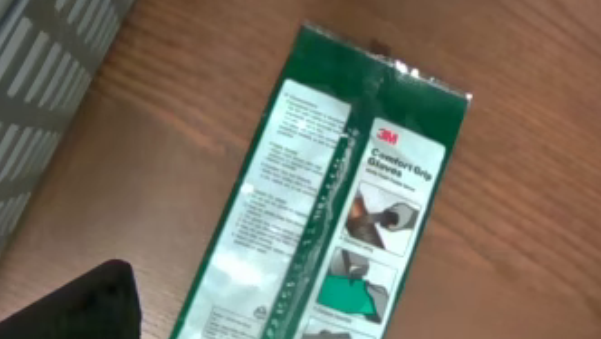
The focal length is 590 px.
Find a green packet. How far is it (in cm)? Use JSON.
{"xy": [297, 285], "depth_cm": 39.6}
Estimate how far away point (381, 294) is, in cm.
41.1
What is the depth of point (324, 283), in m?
0.399
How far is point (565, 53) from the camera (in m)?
0.495
